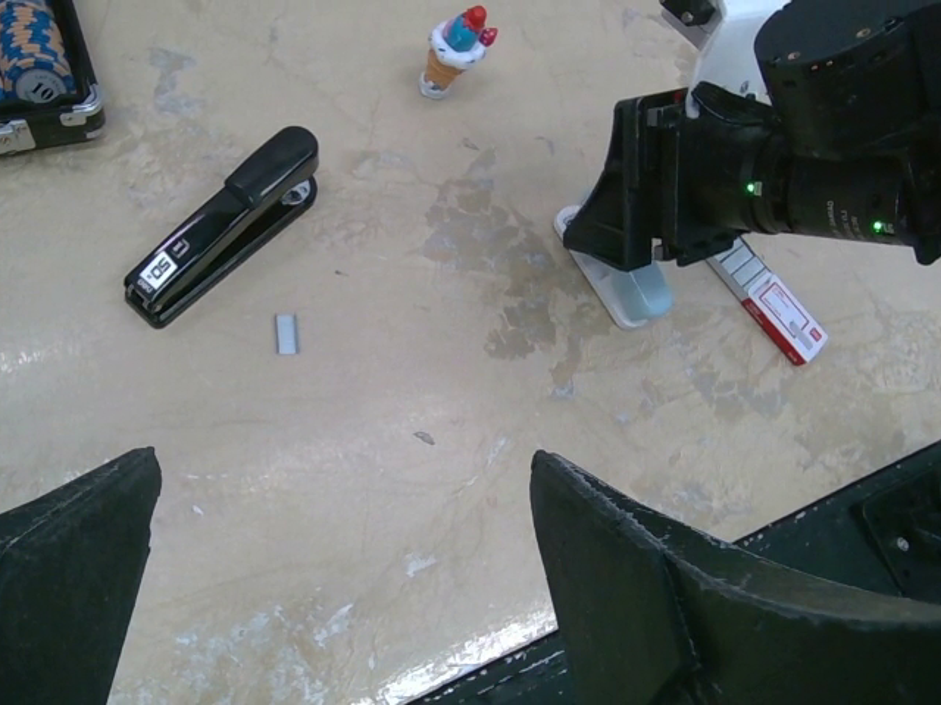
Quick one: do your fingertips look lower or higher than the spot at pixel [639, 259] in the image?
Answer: lower
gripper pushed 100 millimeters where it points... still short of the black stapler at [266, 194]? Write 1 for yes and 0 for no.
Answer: 1
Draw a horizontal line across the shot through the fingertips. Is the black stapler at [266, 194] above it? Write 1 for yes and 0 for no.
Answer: 1
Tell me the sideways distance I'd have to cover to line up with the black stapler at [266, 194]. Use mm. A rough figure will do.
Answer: 58 to the left
